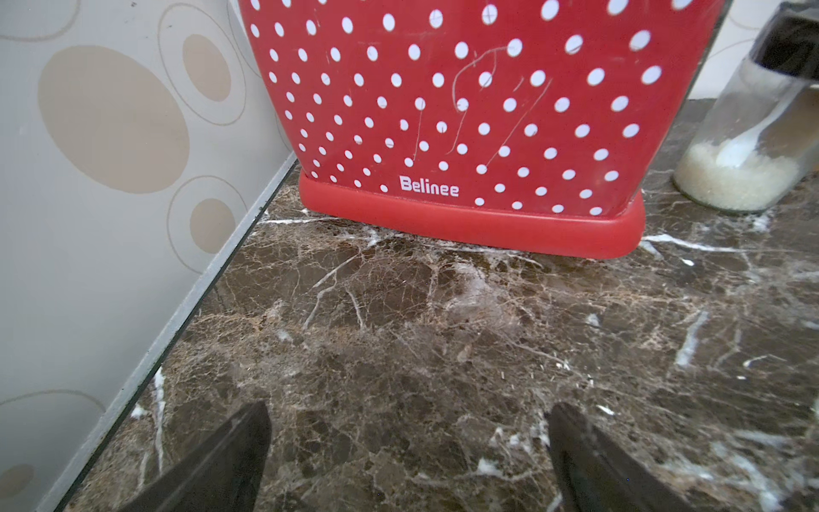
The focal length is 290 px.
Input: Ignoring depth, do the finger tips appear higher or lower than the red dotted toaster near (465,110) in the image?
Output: lower
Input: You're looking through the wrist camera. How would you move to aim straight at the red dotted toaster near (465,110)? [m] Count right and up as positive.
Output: [+0.032, +0.084]
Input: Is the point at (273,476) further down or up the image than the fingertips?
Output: down
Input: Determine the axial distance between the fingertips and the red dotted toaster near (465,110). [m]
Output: 0.110
